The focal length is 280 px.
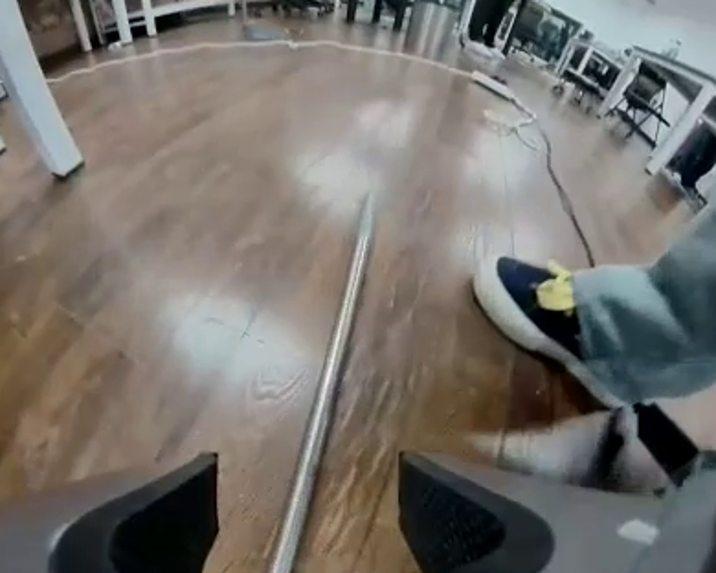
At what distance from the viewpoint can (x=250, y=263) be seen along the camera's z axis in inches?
11.42

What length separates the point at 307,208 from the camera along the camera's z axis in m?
0.362

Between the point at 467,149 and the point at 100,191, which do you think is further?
the point at 467,149

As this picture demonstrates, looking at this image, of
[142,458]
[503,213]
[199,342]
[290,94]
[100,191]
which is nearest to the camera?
[142,458]

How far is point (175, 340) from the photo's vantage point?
0.219m

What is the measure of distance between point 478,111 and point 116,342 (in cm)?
107.0

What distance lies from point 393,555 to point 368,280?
0.862 ft

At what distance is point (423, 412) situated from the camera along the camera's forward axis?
235mm

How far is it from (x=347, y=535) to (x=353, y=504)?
0.99 inches

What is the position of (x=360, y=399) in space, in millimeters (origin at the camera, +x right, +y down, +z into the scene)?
(4, 98, 229)

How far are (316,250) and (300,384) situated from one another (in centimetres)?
15.9

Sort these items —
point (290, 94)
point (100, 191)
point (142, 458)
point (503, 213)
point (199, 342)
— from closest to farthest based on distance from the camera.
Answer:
point (142, 458)
point (199, 342)
point (100, 191)
point (503, 213)
point (290, 94)

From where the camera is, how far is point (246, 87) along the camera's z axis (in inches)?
24.66

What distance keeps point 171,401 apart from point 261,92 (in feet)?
2.375

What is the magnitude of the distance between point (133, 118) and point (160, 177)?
0.328 m

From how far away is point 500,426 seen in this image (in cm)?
24.3

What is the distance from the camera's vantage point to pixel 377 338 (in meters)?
0.269

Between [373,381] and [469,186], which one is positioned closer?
[373,381]

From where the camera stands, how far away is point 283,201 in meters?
0.364

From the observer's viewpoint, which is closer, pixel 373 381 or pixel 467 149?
pixel 373 381

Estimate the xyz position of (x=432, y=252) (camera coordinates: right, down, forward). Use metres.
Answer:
(0.095, -0.044, 0.361)

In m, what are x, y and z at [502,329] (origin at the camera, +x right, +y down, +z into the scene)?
(0.166, 0.045, 0.307)

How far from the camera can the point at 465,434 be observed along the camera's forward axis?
0.231 m
